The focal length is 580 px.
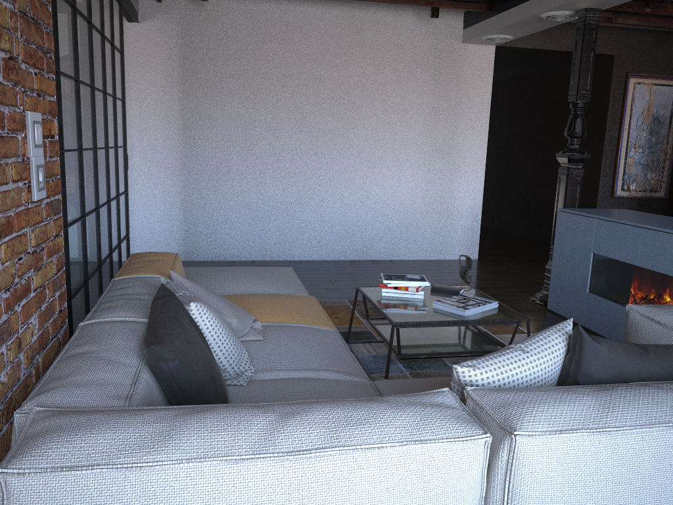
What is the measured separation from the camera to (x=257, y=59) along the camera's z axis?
5977 millimetres

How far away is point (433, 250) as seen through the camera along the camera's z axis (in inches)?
267

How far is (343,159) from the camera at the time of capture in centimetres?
636

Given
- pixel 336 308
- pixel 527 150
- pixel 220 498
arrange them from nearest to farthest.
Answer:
pixel 220 498, pixel 336 308, pixel 527 150

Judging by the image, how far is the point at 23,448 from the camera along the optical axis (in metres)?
1.15

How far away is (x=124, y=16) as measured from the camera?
212 inches

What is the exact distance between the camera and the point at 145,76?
5789 millimetres

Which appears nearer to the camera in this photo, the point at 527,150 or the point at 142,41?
the point at 142,41

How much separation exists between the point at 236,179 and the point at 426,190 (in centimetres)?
214

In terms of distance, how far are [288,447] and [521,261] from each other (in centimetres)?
611

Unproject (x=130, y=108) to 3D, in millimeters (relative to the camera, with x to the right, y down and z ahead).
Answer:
(-2056, -1478, 5817)

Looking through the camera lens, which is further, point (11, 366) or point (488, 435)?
point (11, 366)

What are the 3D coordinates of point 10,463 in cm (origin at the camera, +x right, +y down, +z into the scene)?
(-62, 39, 110)

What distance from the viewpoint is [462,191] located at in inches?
264

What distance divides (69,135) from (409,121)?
415 cm

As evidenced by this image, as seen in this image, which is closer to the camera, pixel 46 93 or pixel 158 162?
pixel 46 93

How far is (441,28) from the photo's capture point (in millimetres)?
6305

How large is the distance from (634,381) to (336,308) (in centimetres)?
300

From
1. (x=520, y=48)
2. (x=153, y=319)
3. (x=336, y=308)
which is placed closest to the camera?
(x=153, y=319)

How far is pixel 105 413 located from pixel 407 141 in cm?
559

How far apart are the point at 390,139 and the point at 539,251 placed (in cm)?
269

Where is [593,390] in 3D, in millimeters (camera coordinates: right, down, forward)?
(678, 355, 1537)

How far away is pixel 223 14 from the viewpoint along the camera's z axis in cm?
583
